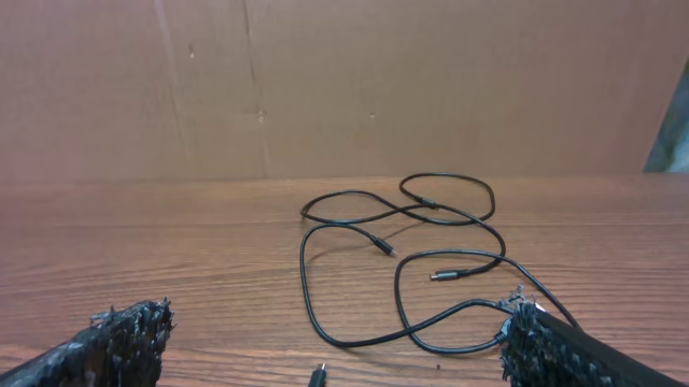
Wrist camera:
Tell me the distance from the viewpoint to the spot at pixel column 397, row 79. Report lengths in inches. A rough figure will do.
22 in.
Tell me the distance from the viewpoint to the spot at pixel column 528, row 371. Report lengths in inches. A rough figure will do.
3 in.
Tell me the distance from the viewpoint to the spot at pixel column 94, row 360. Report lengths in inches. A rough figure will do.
3 in.
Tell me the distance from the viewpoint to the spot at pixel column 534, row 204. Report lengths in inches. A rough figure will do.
20 in.
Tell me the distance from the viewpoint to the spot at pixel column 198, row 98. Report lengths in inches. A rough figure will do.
23 in.
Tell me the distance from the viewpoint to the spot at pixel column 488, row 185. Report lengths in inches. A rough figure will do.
23 in.
